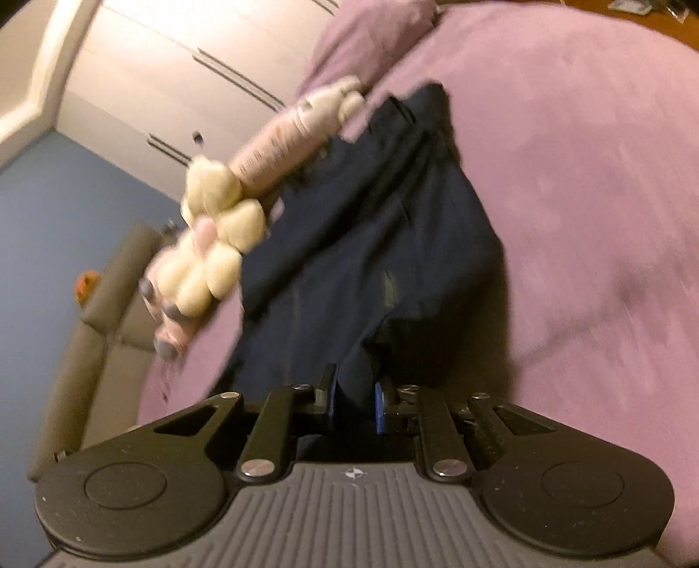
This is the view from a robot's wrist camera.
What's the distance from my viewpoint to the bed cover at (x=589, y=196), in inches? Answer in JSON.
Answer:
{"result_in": 6.7}
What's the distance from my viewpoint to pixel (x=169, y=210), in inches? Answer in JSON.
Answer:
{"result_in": 96.3}
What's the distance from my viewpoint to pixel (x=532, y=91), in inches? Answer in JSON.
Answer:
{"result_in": 10.2}
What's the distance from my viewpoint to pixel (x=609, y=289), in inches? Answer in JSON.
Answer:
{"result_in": 5.6}
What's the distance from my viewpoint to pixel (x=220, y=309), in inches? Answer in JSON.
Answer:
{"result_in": 35.0}
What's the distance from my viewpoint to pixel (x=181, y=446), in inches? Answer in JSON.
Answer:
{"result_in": 2.3}
